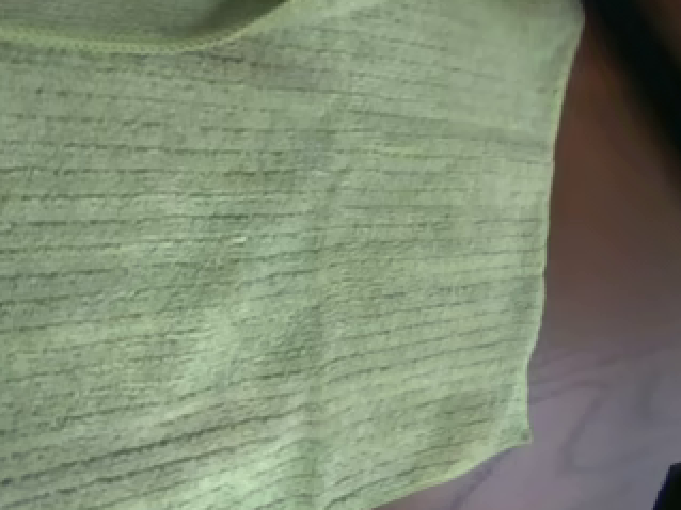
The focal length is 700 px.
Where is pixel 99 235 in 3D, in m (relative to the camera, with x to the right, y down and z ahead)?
(-0.074, -0.006, 0.209)

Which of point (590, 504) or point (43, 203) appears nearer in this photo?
point (43, 203)

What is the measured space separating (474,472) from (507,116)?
0.180m

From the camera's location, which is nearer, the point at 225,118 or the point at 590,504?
the point at 225,118

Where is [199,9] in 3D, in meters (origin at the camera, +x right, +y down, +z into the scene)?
(-0.046, -0.079, 0.222)

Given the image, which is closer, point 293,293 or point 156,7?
point 156,7

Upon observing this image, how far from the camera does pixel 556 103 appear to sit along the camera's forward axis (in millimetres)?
366

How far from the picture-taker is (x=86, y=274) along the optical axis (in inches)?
8.18

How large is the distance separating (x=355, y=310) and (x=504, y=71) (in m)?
0.140

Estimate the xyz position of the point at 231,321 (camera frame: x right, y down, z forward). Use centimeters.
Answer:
(-3.9, 2.3, 24.4)

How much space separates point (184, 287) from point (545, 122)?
0.219 meters

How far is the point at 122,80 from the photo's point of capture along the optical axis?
20.8 centimetres

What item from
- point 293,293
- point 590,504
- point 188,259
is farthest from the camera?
point 590,504

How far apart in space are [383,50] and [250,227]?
94 millimetres

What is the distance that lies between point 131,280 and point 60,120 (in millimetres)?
53

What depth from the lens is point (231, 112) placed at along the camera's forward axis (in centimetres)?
23.5

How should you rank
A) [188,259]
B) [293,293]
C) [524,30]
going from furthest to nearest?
[524,30], [293,293], [188,259]

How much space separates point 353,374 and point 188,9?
0.155 m

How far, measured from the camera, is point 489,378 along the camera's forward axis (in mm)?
354

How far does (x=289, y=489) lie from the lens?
272mm

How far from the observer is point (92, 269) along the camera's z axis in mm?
209

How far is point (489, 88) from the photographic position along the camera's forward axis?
327 millimetres

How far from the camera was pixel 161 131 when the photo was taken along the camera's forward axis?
219 mm
